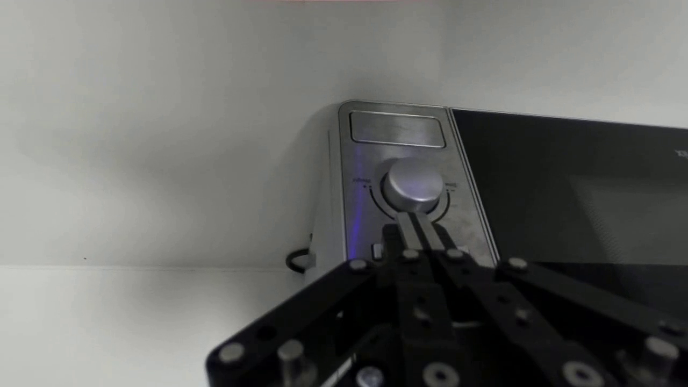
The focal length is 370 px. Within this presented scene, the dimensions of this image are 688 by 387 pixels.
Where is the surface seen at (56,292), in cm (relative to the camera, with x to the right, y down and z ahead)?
(-32.8, 11.5, 42.8)

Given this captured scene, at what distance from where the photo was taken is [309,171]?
315mm

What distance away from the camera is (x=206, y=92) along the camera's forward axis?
24.5cm

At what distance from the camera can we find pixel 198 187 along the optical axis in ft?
1.074

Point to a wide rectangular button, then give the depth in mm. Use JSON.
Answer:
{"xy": [398, 129], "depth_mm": 231}

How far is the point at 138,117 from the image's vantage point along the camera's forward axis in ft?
0.854

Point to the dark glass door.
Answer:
(580, 178)

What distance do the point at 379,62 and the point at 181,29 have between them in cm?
11.7

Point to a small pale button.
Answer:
[377, 251]

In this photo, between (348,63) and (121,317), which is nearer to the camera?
(348,63)

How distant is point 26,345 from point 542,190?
0.518m

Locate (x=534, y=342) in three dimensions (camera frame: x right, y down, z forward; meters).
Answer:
(0.042, 0.032, 0.079)

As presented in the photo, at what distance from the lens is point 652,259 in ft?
0.664

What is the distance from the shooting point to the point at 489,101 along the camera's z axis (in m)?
0.260

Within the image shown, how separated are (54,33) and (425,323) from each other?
0.819ft

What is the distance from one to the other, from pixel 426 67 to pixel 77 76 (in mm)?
221

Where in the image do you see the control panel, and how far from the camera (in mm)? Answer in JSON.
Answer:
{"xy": [357, 225], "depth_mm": 185}

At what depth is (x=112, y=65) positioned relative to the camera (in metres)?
0.226

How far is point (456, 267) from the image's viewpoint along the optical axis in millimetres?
120

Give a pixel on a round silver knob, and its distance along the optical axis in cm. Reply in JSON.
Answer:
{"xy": [412, 185], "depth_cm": 19.1}

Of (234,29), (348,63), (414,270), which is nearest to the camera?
(414,270)
